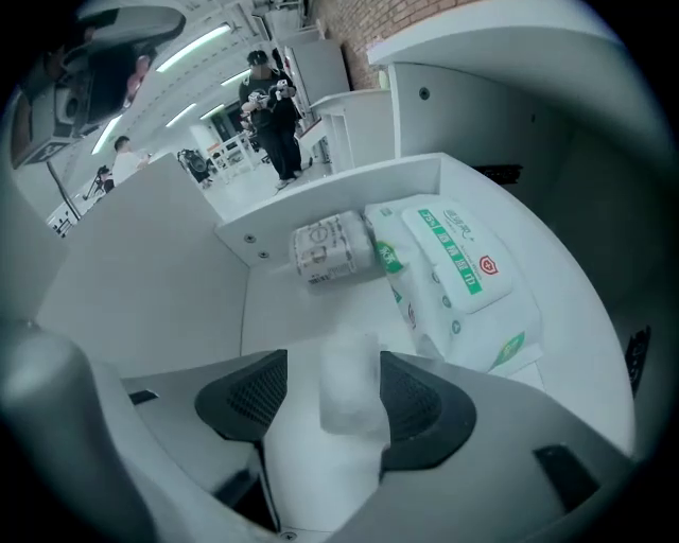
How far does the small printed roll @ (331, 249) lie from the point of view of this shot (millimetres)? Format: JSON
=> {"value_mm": 156}
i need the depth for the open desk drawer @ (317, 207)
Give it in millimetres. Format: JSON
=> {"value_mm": 174}
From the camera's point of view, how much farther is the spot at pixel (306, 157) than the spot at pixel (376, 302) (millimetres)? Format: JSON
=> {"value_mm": 1965}
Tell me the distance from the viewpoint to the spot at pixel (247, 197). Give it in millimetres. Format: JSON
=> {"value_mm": 1927}
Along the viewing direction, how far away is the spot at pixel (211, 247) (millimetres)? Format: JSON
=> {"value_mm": 158}
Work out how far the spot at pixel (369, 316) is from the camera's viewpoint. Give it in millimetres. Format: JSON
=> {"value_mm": 157}
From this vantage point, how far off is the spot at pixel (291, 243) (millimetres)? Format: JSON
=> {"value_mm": 173}
